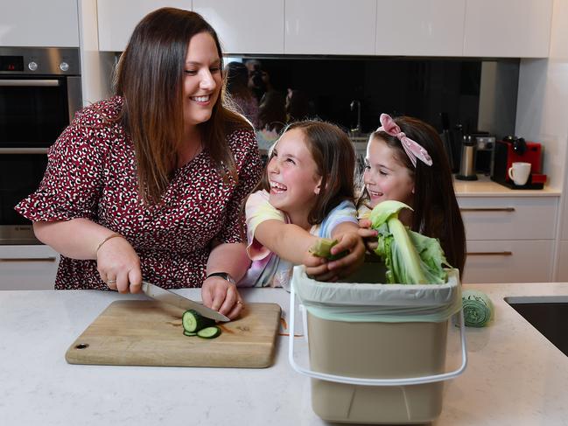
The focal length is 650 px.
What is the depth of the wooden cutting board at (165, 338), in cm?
111.1
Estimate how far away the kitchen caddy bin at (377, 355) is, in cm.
81.7
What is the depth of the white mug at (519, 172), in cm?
301.2
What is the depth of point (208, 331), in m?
1.141
